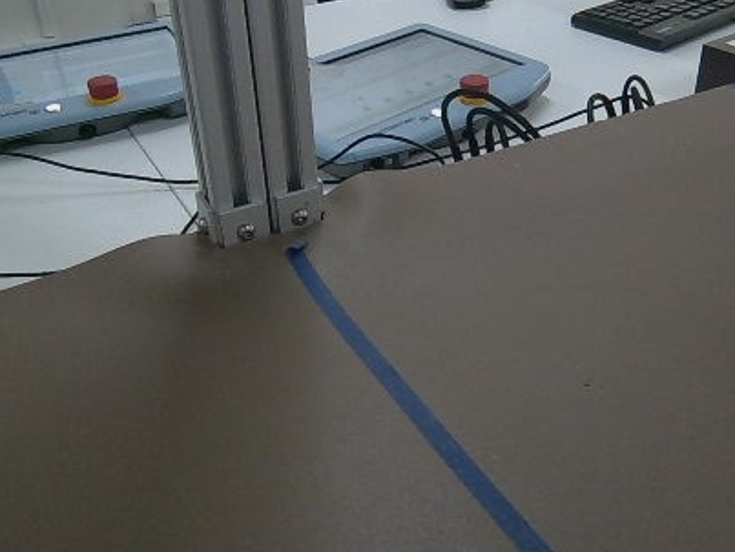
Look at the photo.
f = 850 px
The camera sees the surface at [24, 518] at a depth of 0.34 m.
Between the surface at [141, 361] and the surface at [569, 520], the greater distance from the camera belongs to the surface at [141, 361].
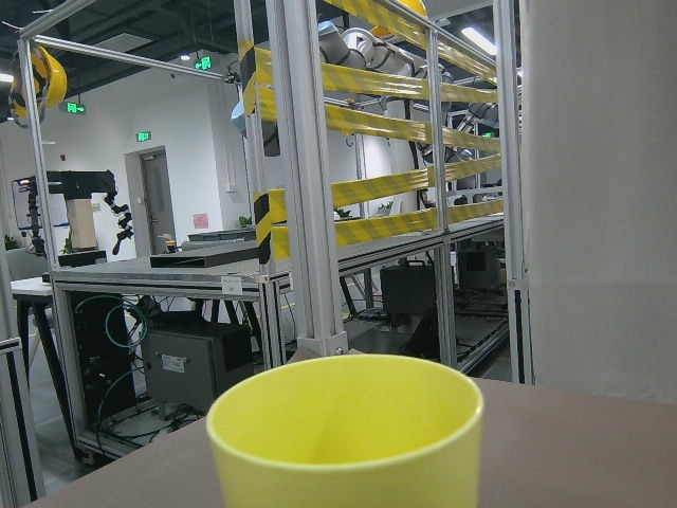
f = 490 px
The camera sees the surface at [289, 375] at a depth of 0.18 m.
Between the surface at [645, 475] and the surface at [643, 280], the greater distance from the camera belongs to the surface at [643, 280].
